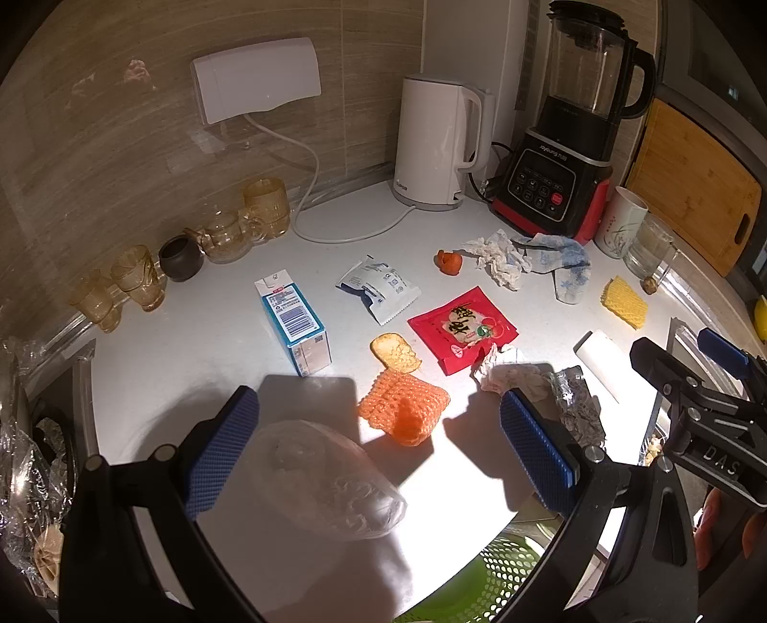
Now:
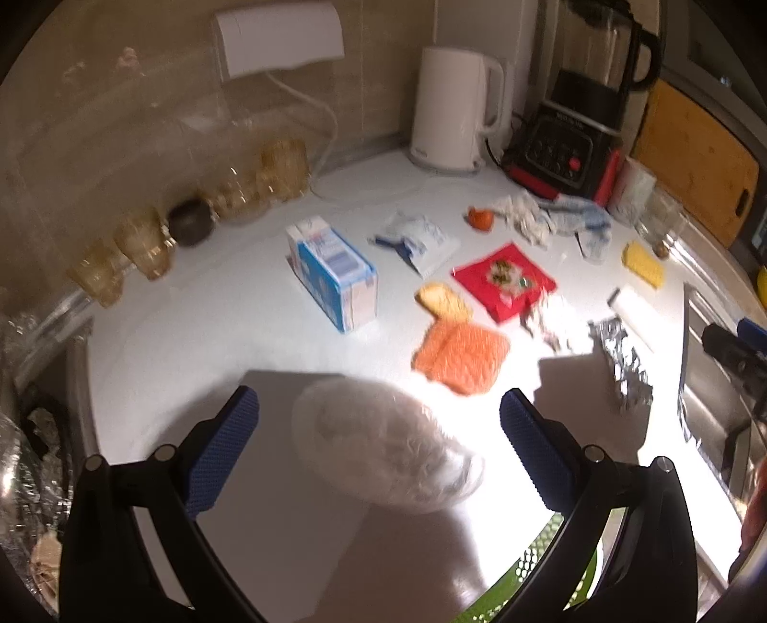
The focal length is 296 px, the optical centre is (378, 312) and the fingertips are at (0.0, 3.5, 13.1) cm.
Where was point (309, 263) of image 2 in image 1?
[271, 314]
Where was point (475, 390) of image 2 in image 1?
[405, 440]
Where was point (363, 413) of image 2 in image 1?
[307, 452]
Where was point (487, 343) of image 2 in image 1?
[426, 395]
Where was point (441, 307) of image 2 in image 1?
[392, 357]
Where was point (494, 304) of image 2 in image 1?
[444, 355]
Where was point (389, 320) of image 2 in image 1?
[342, 368]
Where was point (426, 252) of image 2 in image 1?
[384, 301]
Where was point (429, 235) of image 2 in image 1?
[389, 285]
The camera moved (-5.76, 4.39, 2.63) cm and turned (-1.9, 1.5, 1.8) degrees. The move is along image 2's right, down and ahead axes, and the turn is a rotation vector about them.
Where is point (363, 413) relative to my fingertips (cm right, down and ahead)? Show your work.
In image 1: (307, 452)
Lens distortion: too large to triangulate
Estimated depth ~ 23.7 cm
Right of the camera ~ -1.3 cm
Down from the camera ~ 8.5 cm
From the fingertips = (right, down, depth) - fingertips = (-1.3, 8.5, 23.7) - (0.0, 3.5, 13.1) = (-1.3, 5.0, 10.6) cm
Between the fingers? no
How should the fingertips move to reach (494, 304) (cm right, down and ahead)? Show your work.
In image 1: (444, 355)
Lens distortion: too large to triangulate
Estimated depth ~ 30.0 cm
Right of the camera ~ 12.4 cm
Down from the camera ~ -0.8 cm
From the fingertips = (right, down, depth) - fingertips = (12.4, -0.8, 30.0) - (0.0, 3.5, 13.1) = (12.4, -4.3, 16.9) cm
Between the fingers? no
